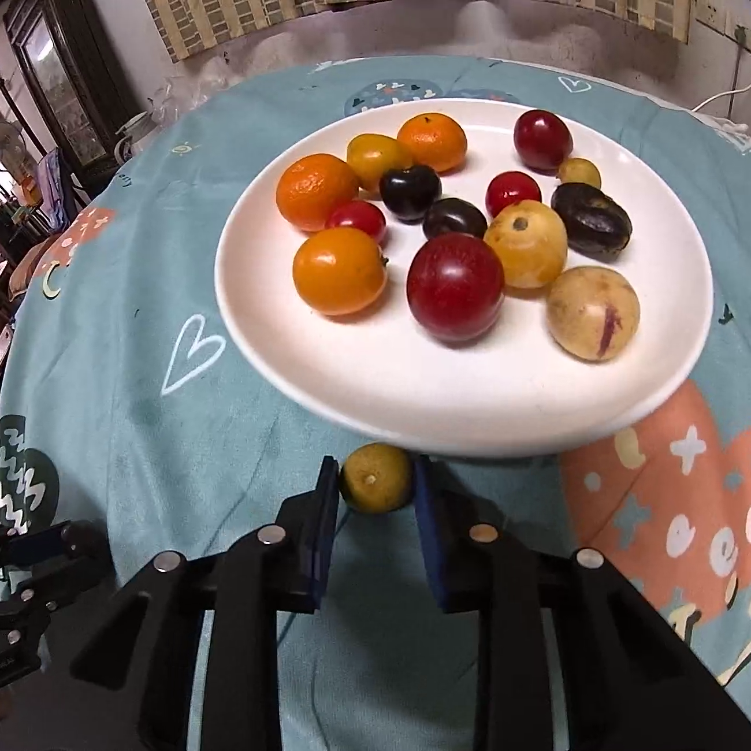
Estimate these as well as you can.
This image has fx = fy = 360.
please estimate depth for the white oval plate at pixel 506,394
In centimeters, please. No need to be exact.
13 centimeters
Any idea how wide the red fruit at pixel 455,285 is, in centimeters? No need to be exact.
4 centimeters
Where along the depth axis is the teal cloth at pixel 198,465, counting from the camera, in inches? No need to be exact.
6 inches
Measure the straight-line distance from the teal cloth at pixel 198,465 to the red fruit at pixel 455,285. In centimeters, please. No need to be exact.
13 centimeters
